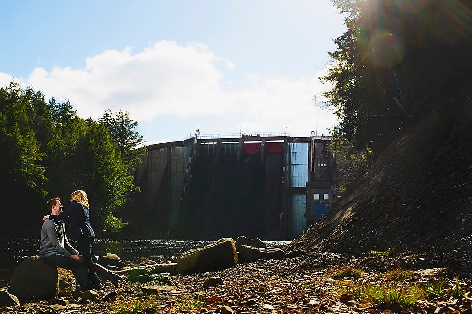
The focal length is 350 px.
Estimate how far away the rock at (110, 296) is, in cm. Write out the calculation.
Edge pixels: (102, 300), (117, 292)
Real span ≈ 35.2 cm
Span in pixels = √((117 − 102)² + (300 − 292)²) = 17 px
Depth = focal length × real span ÷ span in pixels = 350 × 35.2 ÷ 17 = 724.7 cm
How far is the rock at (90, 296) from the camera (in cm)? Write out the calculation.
Edge pixels: (82, 294), (98, 296)
Real span ≈ 35.5 cm
Span in pixels = √((98 − 82)² + (296 − 294)²) = 16 px
Depth = focal length × real span ÷ span in pixels = 350 × 35.5 ÷ 16 = 776.6 cm
